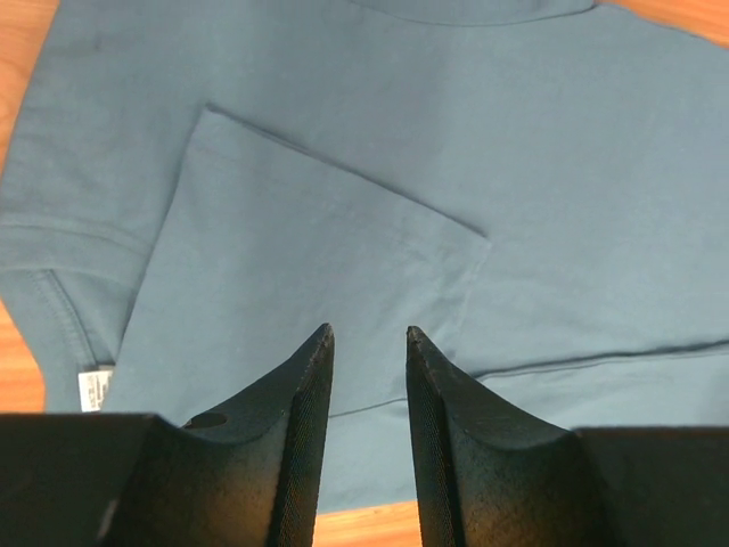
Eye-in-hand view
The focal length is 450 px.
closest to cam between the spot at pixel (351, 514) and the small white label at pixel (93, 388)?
The small white label at pixel (93, 388) sits closer.

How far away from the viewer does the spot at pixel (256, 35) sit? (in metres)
Looks like 0.212 m.

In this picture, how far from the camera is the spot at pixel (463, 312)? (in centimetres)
Around 30.7 cm.

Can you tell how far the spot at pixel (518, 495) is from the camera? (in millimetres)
I'd estimate 45 mm.

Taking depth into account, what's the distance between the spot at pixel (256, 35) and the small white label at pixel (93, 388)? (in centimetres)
~21.2 cm

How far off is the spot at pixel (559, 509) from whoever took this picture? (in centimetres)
It's 3.6 cm away.

